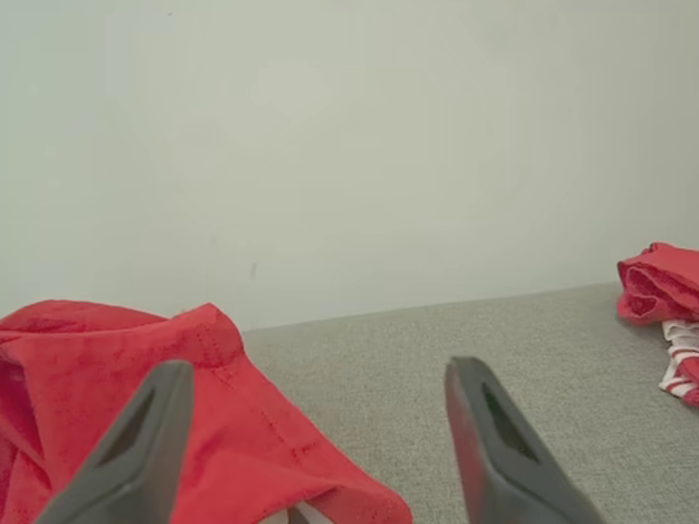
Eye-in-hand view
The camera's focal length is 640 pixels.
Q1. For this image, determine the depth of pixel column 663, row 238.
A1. Approximately 62.0 centimeters.

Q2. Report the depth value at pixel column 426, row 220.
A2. Looks like 62.6 centimeters.

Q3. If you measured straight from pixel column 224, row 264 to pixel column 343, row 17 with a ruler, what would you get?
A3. Roughly 25.2 centimeters in a straight line.

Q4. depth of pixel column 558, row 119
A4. 59.7 centimeters, roughly.

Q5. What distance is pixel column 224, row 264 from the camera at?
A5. 64.7 centimeters.

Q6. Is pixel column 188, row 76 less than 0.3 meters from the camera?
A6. No.

